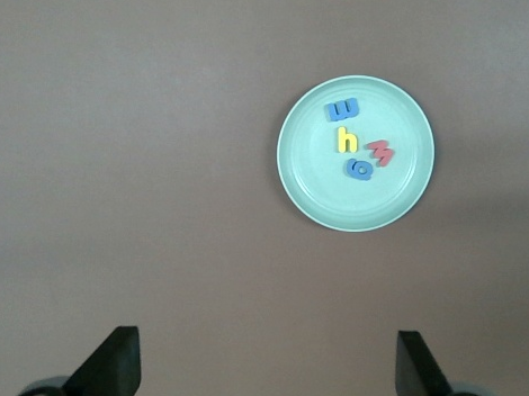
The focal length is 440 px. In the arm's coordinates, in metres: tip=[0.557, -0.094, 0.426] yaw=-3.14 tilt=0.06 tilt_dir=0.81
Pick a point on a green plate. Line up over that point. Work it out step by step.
Green plate: at (315, 182)
Going straight down, the gripper lands at: (302, 191)
Offset right in the picture ≈ 0.018 m
Offset up in the picture ≈ 0.011 m
Picture right, in the arm's axes = (cos(yaw), sin(yaw)) = (cos(-3.14), sin(-3.14)) = (-1.000, -0.002)
Picture up, in the arm's axes = (-sin(yaw), cos(yaw)) = (0.002, -1.000)
Move = offset right × picture right + offset up × picture up = 0.018 × (-1.000, -0.002) + 0.011 × (0.002, -1.000) = (-0.018, -0.011) m
New position = tip + move = (0.557, -0.094) + (-0.018, -0.011) = (0.539, -0.105) m
Length of the move = √((-0.018)² + (-0.011)²) = 0.021 m
Lined up already (within 0.02 m)? 0.021 ≥ 0.02, so no
